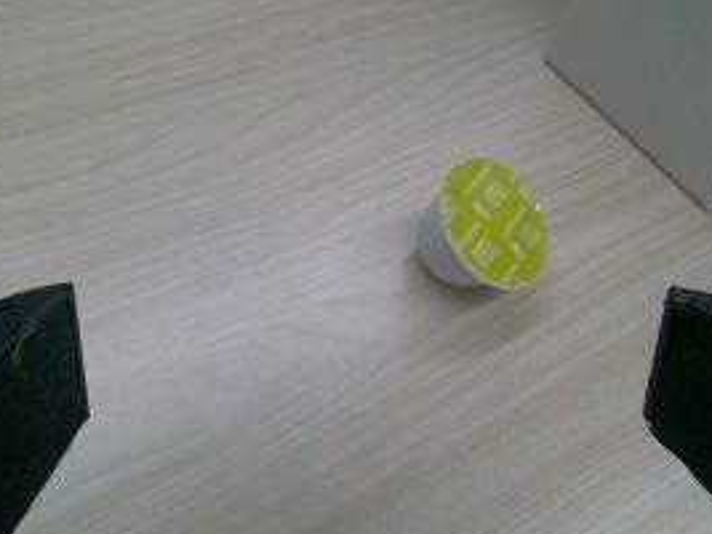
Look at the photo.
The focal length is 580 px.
To grasp the yellow-lidded capsule seen at [486, 222], what opening width is needed?
a) 0.049 metres
b) 0.023 metres
Answer:
a
Which is at a greater distance from the camera, the white box seen at [697, 46] or the yellow-lidded capsule seen at [486, 222]?
a) the yellow-lidded capsule
b) the white box
Answer:
b
Give me the depth of the table seen at [150, 156].
a) 0.273 metres
b) 1.190 metres
c) 0.570 metres
d) 2.483 metres
Answer:
a
